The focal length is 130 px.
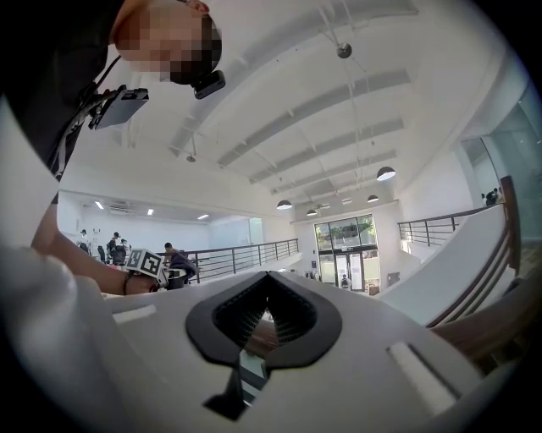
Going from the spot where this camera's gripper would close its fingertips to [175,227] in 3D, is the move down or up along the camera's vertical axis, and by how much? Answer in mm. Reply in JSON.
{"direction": "down", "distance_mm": 650}

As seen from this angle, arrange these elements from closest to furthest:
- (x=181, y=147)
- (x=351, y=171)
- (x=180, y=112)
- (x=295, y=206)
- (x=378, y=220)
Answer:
(x=180, y=112) → (x=181, y=147) → (x=351, y=171) → (x=378, y=220) → (x=295, y=206)

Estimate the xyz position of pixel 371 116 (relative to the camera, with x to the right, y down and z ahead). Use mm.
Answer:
(2124, -2032, 1898)

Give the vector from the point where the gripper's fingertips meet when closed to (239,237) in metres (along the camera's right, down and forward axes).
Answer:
(-1.383, 1.046, 5.586)

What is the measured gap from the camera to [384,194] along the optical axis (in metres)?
4.457

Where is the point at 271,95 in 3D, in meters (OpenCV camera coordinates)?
(0.024, -1.917, 1.680)

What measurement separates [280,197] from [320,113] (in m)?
3.990

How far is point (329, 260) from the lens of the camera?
599.5 centimetres

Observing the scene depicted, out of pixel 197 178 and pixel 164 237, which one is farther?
pixel 164 237

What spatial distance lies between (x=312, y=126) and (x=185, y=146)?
8.672 feet

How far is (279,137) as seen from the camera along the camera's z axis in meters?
2.675

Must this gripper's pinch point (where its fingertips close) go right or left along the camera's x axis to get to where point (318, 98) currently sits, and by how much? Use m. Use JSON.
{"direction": "right", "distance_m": 0.840}

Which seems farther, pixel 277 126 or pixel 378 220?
pixel 378 220

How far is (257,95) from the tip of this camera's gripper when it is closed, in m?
2.507

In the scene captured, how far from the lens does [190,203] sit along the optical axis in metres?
2.681

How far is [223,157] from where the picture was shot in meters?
3.175

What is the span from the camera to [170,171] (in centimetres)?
237.3

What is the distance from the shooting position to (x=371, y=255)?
4885 millimetres

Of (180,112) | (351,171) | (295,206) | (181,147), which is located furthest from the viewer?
(295,206)

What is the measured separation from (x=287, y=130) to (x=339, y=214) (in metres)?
4.698

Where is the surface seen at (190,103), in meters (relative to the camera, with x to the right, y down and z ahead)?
(-1.245, -1.712, 1.454)

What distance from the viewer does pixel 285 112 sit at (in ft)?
6.700

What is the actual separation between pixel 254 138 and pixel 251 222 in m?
3.463

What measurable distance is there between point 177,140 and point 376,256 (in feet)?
26.386

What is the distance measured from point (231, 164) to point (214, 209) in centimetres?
136.5

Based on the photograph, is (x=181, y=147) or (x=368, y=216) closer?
(x=181, y=147)

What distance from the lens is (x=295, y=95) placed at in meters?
1.693
